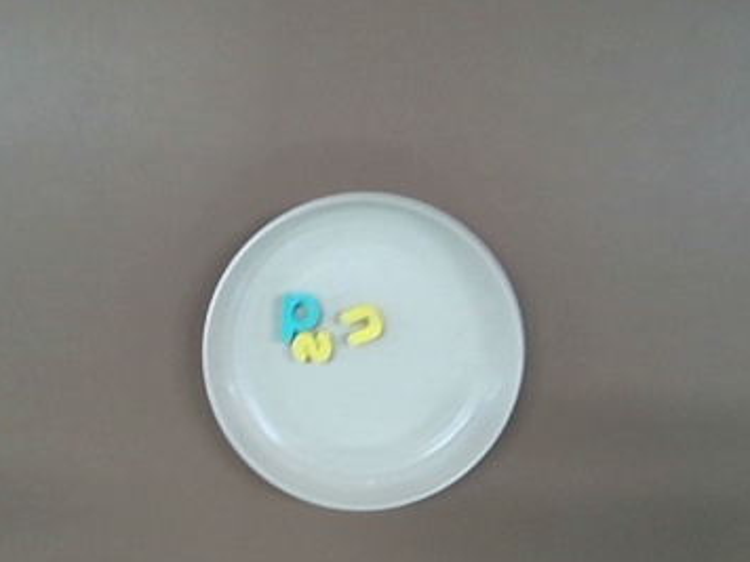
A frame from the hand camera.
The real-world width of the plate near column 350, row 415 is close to 198 millimeters.
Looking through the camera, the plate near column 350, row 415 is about 528 millimeters away.
